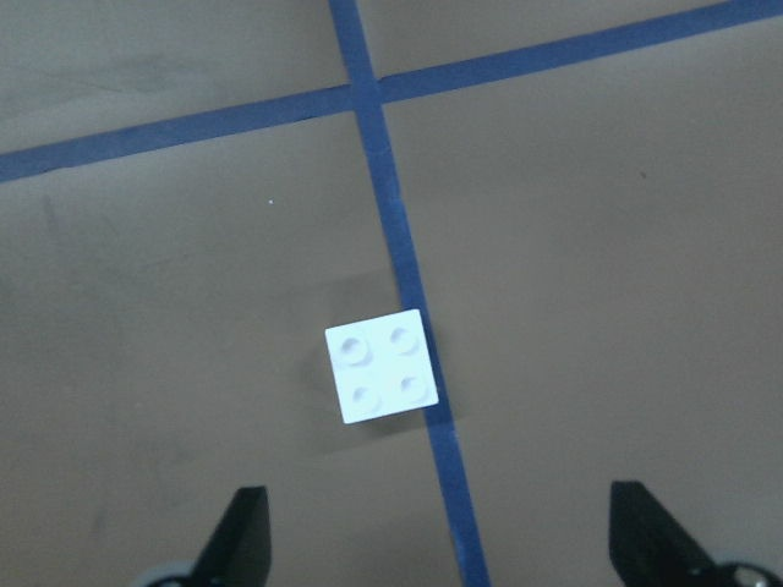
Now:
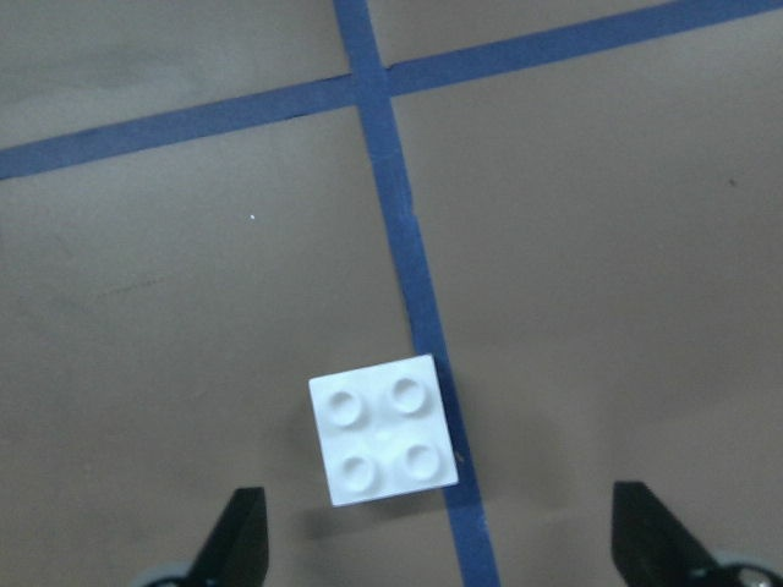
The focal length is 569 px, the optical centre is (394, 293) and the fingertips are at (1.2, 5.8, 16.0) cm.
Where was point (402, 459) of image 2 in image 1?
[397, 387]
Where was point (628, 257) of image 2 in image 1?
[565, 233]
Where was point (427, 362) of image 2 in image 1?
[415, 315]
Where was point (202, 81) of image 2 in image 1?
[224, 88]
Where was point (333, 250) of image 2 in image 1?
[335, 227]
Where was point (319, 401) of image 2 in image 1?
[333, 346]
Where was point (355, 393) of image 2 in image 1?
[362, 339]
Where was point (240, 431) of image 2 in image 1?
[261, 373]
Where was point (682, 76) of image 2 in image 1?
[608, 91]
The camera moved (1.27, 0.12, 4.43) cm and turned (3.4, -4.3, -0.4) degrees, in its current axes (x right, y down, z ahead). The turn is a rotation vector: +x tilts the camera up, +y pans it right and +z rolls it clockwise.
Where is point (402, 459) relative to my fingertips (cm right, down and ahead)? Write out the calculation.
Same point in image 1: (397, 387)
Lens distortion: small
Corrected for the turn = (397, 387) rotated by (-3.4, 4.3, 0.4) degrees = (439, 423)
Shift in x = 439 − 402 = 37 px
Pixels from centre = 439 − 394 = 45 px
Depth = (focal length × move right − pixels from centre × move ahead) / shift = (569 × 1.27 − 45 × 4.43) / 37 = (722.63 − 199.35) / 37 = 523.28 / 37 = 14.1 cm
Right of the camera = (x − centre x) × depth / focal length = (402 − 394) × 14.1 / 569 = 0.2 cm
Down from the camera = (y − centre y) × depth / focal length = (459 − 293) × 14.1 / 569 = 4.1 cm
From the fingertips = (right, down, depth) − fingertips = (0.2, 4.1, 14.1) − (1.2, 5.8, 16.0) = (-1.0, -1.7, -1.9) cm
Would closing now pinch that exact spot? no
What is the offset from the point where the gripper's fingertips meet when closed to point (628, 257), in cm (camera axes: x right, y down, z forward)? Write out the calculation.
Same point in image 1: (565, 233)
Lens distortion: small
Corrected for the turn = (565, 233) rotated by (-3.4, 4.3, 0.4) degrees = (612, 267)
Shift in x = 612 − 628 = -16 px
Pixels from centre = 612 − 394 = 218 px
Depth = (focal length × move right − pixels from centre × move ahead) / shift = (569 × 1.27 − 218 × 4.43) / (-16) = (722.63 − 965.74) / (-16) = -243.11 / (-16) = 15.2 cm
Right of the camera = (x − centre x) × depth / focal length = (628 − 394) × 15.2 / 569 = 6.3 cm
Down from the camera = (y − centre y) × depth / focal length = (257 − 293) × 15.2 / 569 = -1.0 cm
From the fingertips = (right, down, depth) − fingertips = (6.3, -1.0, 15.2) − (1.2, 5.8, 16.0) = (5.1, -6.8, -0.8) cm
Would closing now pinch that exact spot? no
